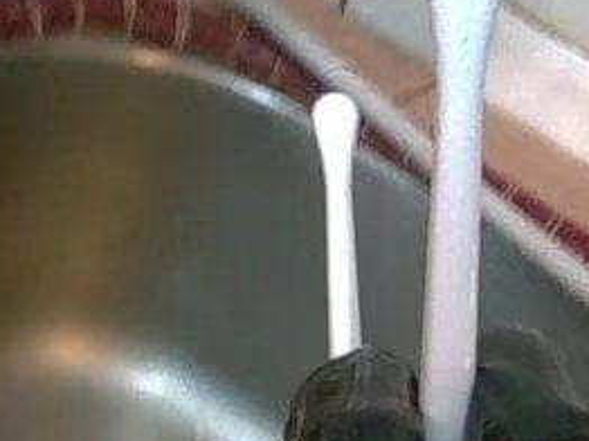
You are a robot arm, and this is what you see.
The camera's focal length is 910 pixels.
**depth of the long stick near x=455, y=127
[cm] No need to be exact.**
About 9 cm

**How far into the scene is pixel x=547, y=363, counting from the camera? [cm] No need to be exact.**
About 8 cm

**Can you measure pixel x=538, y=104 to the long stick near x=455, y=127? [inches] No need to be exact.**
About 12 in

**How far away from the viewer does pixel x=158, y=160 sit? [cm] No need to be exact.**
About 33 cm

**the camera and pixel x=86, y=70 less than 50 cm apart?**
Yes

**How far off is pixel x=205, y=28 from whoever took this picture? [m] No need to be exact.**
About 0.33 m

